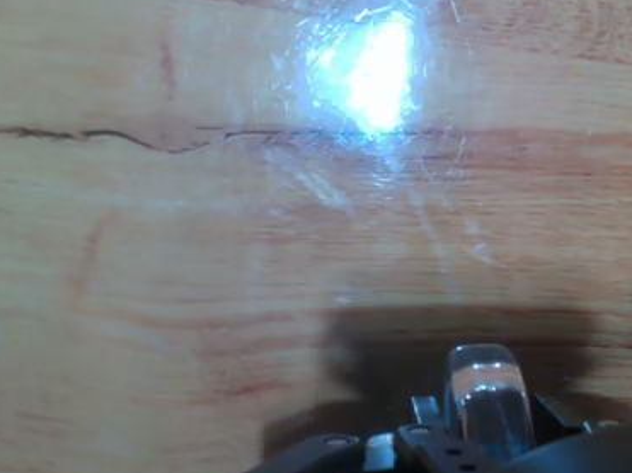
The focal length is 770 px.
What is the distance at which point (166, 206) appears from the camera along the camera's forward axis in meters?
0.280

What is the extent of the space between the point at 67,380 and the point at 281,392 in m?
0.078

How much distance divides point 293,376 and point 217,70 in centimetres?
11.4

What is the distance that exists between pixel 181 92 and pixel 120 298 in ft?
0.254

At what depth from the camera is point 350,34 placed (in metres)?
0.273

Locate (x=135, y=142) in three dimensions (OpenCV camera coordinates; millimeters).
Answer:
(-64, -34, 279)

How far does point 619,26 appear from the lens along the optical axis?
0.876ft

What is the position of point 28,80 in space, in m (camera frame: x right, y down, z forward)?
(-0.102, -0.055, 0.280)

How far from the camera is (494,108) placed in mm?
271

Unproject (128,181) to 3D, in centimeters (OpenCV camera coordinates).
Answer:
(-6.7, -2.0, 28.1)

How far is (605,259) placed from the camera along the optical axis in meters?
0.273

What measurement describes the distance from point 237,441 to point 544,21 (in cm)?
18.7

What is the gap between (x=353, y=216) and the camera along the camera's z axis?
10.90 inches

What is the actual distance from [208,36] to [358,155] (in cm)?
6.8

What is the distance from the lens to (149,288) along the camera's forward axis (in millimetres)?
283

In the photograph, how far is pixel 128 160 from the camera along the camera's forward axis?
280 mm

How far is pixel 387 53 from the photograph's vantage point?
272mm

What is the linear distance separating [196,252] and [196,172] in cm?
2.9
